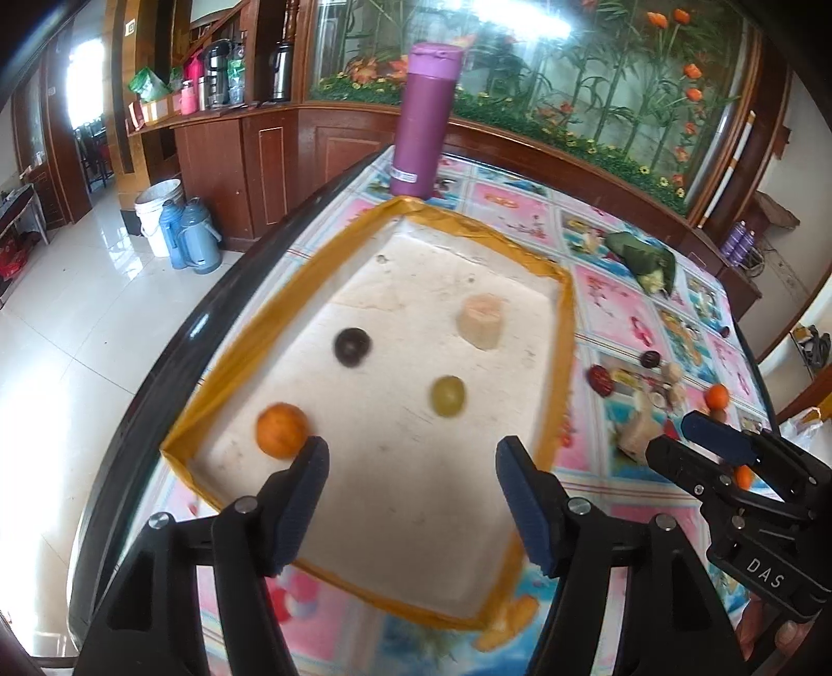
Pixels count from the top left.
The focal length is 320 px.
If the robot turns its camera a little to the left, does the orange @ (281, 429) move toward the middle of the view?
yes
In a Ken Burns effect going from the orange @ (281, 429) to the green grape @ (447, 395), does the view drift right or left?
right
